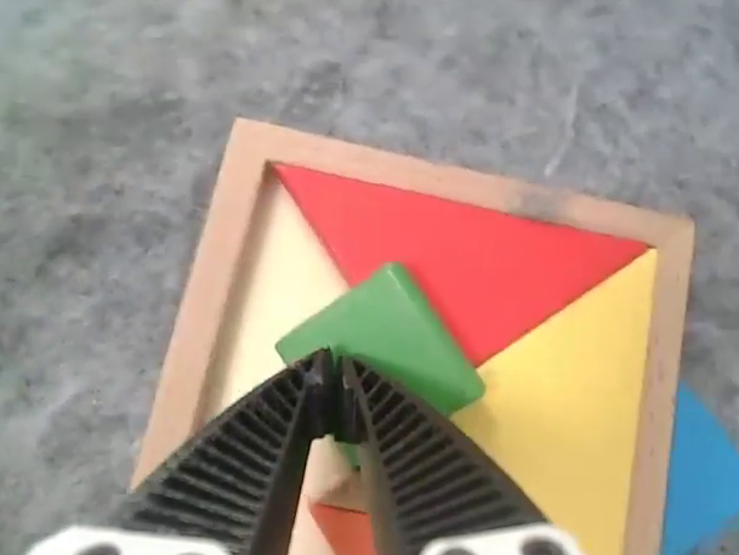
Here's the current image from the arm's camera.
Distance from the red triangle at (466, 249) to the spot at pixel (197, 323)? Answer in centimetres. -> 6.7 cm
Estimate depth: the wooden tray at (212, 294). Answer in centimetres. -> 13.2 cm
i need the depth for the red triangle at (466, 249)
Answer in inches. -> 5.3 in
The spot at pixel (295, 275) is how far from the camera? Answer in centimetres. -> 13.8 cm
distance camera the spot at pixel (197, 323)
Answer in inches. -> 5.1 in
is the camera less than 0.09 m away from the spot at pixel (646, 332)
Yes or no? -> no
